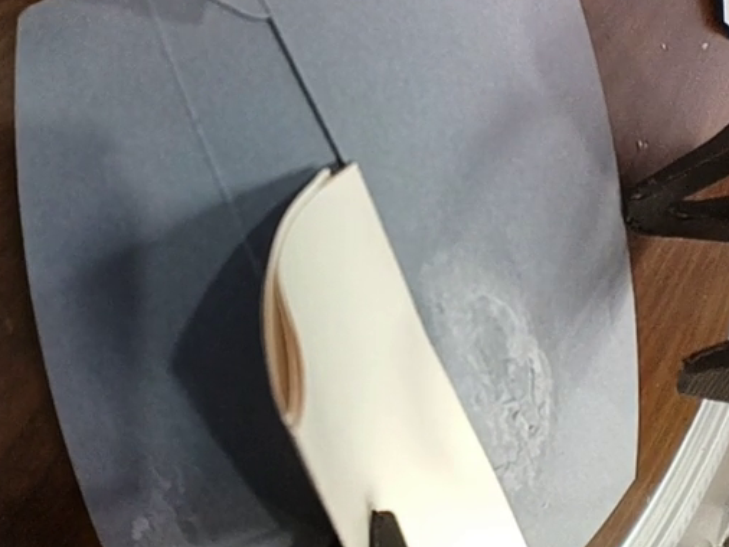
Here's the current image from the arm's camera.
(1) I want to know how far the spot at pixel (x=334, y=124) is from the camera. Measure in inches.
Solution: Roughly 3.1 in.
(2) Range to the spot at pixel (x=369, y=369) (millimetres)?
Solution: 86 mm or so.
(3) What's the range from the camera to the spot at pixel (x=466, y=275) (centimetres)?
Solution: Close to 9.9 cm.
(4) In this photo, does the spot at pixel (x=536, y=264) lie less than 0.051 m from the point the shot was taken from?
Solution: no
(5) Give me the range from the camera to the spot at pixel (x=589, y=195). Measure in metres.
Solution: Somewhere near 0.123 m.
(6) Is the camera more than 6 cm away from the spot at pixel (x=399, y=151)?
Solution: yes
